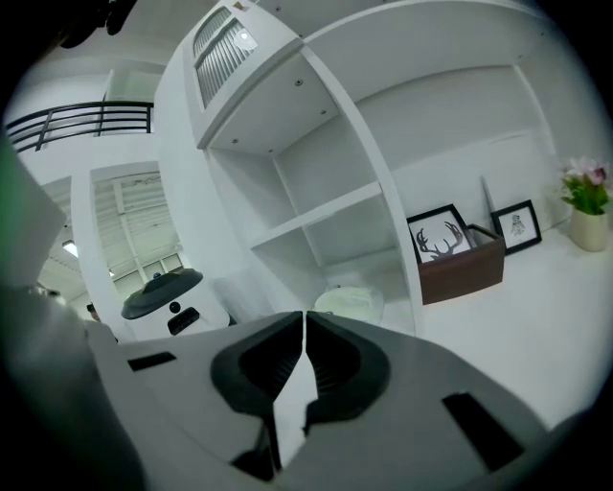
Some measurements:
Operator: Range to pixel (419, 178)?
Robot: roughly 0.307 meters
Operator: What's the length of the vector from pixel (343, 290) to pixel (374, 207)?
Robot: roughly 0.246 meters
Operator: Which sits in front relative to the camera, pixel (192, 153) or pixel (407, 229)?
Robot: pixel (407, 229)
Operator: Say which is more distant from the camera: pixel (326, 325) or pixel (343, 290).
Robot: pixel (343, 290)
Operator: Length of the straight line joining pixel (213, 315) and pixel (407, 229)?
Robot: roughly 0.894 meters
